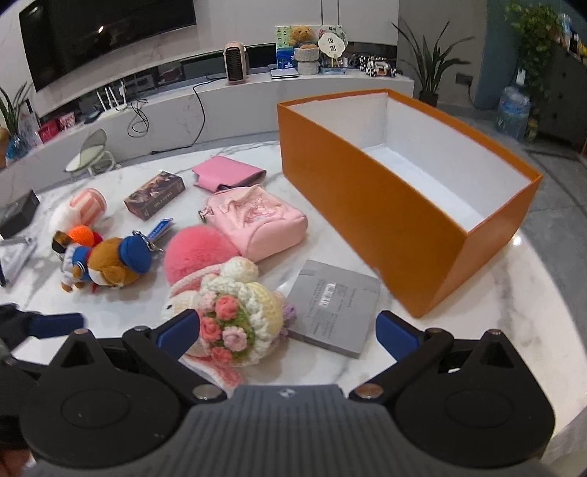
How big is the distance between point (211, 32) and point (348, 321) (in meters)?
1.67

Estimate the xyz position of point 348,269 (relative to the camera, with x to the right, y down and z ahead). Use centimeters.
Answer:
(6.4, 2.3, 29.2)

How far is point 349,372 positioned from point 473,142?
32.9 centimetres

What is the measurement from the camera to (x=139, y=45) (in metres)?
1.12

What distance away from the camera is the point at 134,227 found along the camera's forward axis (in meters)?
0.36

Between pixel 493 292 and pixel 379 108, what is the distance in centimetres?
34.2

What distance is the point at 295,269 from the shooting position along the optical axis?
0.30 meters

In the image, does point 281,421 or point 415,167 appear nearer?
point 281,421

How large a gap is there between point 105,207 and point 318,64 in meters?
1.42

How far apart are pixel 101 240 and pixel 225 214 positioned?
0.21 meters

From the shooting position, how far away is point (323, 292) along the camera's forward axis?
0.26 metres

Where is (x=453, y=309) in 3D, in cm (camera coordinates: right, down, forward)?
(17.1, 6.4, 24.5)

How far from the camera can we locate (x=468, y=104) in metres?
1.61

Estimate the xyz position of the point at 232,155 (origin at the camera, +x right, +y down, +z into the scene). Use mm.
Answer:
(-104, -168, 478)

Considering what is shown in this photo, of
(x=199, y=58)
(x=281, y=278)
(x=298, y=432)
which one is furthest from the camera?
(x=199, y=58)

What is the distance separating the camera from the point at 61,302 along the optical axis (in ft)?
0.90

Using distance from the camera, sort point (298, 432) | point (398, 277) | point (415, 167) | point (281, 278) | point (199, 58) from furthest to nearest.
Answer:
point (199, 58), point (415, 167), point (281, 278), point (398, 277), point (298, 432)

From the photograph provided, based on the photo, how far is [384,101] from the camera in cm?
40.7

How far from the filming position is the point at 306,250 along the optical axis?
1.027ft

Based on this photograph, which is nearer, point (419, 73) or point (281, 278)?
point (281, 278)

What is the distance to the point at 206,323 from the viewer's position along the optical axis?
0.17 meters

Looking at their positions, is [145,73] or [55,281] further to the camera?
[145,73]

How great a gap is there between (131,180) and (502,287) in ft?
2.04
